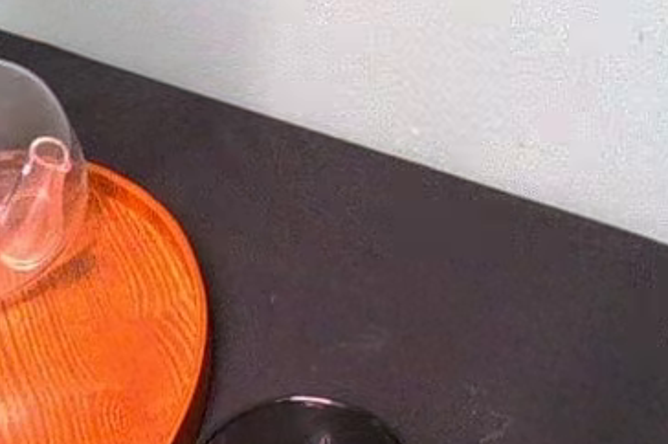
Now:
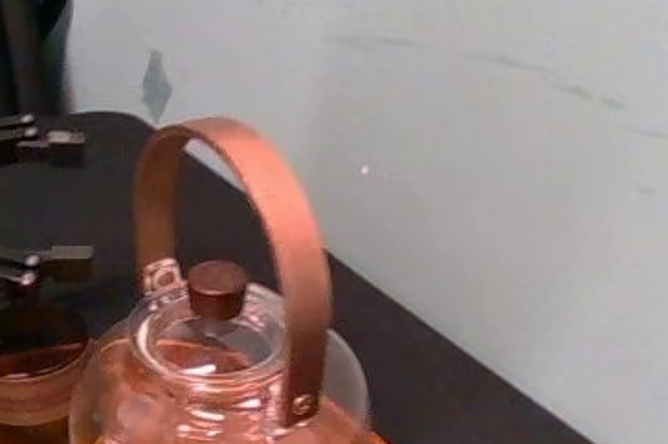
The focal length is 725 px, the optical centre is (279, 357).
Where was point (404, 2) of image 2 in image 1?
out of view
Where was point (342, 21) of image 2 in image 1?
out of view
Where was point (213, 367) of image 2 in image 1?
out of view
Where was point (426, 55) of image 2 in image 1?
out of view
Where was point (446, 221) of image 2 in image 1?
out of view
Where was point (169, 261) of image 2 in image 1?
out of view
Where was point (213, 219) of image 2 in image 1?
out of view
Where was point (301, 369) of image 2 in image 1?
out of view
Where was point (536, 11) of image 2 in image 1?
out of view
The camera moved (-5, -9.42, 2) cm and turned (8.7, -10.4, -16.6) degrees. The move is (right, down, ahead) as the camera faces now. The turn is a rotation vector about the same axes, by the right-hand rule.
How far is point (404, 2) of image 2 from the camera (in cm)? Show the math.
Same point in image 1: out of view, so can't triangulate
Estimated depth ≈ 45.0 cm
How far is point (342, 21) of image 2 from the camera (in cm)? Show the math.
Same point in image 1: out of view, so can't triangulate
Estimated depth ≈ 50.1 cm
